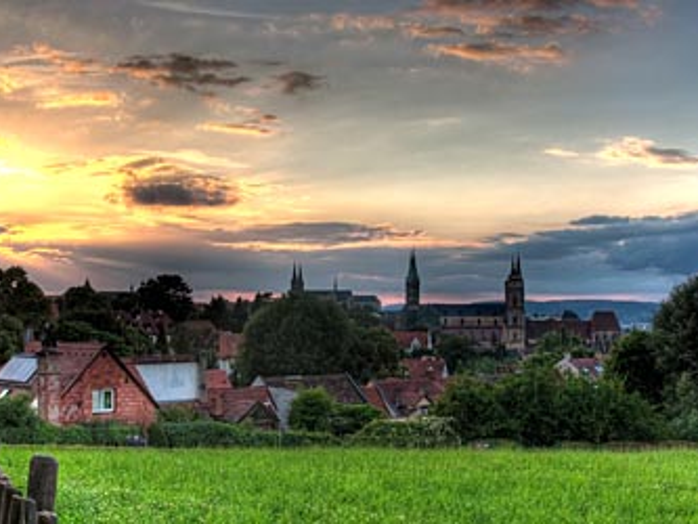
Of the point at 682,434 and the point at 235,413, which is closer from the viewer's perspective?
the point at 682,434

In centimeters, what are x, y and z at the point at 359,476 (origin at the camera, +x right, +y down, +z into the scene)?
(19, 414, 1949)

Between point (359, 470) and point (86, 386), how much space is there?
1162 inches

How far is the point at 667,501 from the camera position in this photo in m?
16.2

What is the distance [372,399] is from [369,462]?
53.1 meters

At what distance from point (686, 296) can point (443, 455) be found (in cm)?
2883

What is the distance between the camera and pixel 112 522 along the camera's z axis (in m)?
12.4

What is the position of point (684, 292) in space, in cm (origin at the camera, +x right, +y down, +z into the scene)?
(1661, 151, 5129)

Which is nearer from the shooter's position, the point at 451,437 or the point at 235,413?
the point at 451,437

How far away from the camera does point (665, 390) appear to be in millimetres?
53143

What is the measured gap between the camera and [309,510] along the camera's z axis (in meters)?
14.5

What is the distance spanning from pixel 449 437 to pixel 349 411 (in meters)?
16.2

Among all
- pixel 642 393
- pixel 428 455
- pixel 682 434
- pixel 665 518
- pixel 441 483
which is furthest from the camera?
pixel 642 393

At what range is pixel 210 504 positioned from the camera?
598 inches

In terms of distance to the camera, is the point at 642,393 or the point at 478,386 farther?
the point at 642,393

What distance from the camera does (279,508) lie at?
14.9 meters

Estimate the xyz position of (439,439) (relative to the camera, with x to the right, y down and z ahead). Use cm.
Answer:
(317, 626, 3593)

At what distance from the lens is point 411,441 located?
35.6m

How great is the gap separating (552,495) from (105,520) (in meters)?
7.67

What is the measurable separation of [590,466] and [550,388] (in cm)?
1812

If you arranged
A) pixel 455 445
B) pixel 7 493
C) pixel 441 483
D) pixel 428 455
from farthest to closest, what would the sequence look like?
pixel 455 445
pixel 428 455
pixel 441 483
pixel 7 493

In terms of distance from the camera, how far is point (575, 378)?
1695 inches

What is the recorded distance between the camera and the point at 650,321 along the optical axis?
5313 cm
